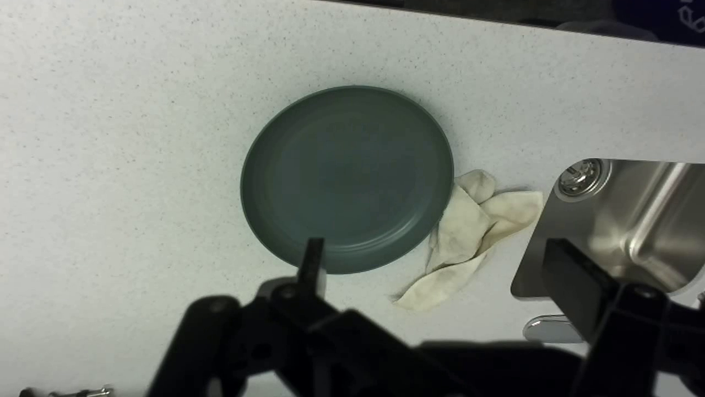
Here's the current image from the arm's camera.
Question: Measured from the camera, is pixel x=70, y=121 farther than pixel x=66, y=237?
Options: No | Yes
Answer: No

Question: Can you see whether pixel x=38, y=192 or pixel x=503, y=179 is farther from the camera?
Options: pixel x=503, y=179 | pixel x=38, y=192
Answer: pixel x=503, y=179

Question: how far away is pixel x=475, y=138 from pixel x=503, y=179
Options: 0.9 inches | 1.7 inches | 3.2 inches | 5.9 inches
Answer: 3.2 inches

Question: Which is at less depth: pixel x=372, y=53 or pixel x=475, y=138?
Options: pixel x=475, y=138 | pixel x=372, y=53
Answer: pixel x=372, y=53

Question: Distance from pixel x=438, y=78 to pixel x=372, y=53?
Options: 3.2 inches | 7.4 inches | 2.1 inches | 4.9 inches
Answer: 3.2 inches

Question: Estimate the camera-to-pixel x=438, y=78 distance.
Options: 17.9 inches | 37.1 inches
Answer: 17.9 inches

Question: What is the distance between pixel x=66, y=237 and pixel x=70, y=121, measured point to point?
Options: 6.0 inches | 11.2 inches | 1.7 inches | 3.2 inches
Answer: 6.0 inches

